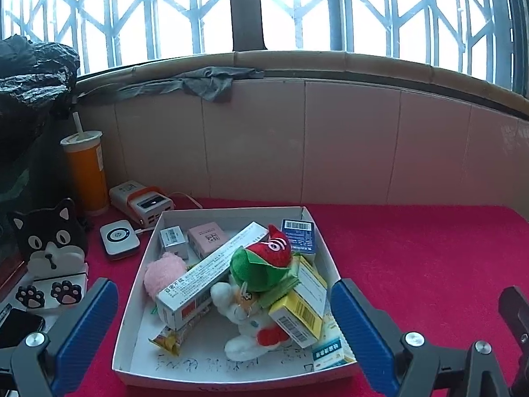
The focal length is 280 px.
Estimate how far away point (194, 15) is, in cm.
61.7
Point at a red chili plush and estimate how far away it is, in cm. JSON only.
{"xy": [263, 259], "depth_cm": 26.4}
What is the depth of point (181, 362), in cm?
26.5
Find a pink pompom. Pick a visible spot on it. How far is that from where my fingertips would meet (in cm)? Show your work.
Where the fingertips would meet: pixel (224, 274), depth ≈ 13.1 cm
Pink pompom: pixel (162, 273), depth ≈ 33.1 cm
Forward = object depth − fingertip depth = 33.1 − 13.1 = 20.0 cm
Right of the fingertips ≈ -7.7 cm
Down from the fingertips ≈ 5.3 cm
Total distance = √(forward² + right² + down²) = √(20.0² + (-7.7)² + 5.3²) = 22.1 cm
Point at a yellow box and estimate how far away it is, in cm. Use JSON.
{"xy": [297, 313], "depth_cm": 24.2}
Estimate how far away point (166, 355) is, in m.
0.273
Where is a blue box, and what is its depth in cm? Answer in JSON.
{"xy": [299, 235], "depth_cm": 37.8}
